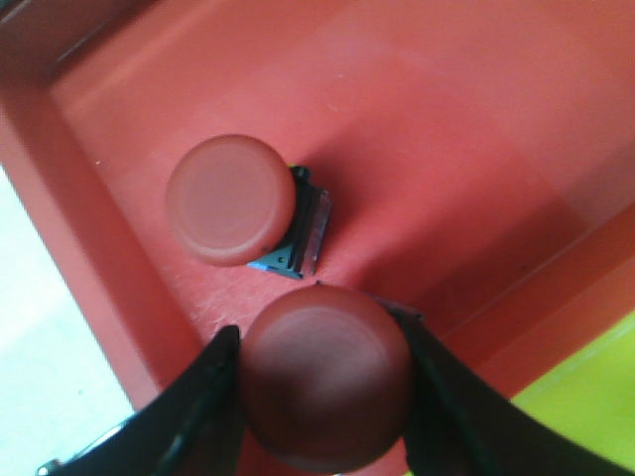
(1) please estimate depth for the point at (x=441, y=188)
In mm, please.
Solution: 203 mm or so.
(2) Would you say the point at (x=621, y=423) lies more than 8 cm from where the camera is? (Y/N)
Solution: Y
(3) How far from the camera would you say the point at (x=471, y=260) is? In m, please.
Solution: I'd estimate 0.195 m.
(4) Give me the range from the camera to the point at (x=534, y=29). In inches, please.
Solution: 8.1 in, roughly.
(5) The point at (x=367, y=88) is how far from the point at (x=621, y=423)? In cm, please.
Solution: My estimate is 16.4 cm.
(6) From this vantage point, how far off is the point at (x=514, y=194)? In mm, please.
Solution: Roughly 196 mm from the viewpoint.
